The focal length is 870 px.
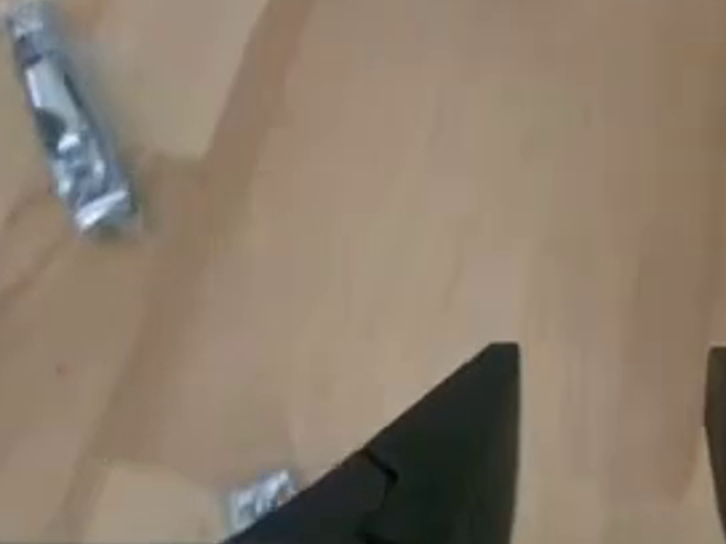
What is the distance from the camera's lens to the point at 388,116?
23.8 centimetres

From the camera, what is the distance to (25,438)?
22.9 centimetres

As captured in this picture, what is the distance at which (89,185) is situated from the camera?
235 millimetres

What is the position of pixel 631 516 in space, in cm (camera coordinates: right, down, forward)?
(6.1, 5.6, 19.1)

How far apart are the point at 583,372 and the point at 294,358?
7.0 cm

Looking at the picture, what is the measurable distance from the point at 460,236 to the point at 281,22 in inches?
3.36

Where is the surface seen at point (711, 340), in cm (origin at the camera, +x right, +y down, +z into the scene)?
(8.4, 1.7, 20.0)

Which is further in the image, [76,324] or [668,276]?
[76,324]

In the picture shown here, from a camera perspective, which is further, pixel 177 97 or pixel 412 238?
pixel 177 97

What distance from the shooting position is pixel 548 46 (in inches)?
9.27

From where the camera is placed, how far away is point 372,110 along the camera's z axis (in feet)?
0.787

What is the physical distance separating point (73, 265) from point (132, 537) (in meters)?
0.071

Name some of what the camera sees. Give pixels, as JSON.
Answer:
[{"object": "sachet", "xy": [257, 505]}]

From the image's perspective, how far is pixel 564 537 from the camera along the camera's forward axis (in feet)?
0.633

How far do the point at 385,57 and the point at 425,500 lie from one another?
194mm

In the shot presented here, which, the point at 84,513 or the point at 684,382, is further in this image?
the point at 84,513

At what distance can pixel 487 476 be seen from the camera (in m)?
0.076

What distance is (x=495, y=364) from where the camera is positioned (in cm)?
9.8
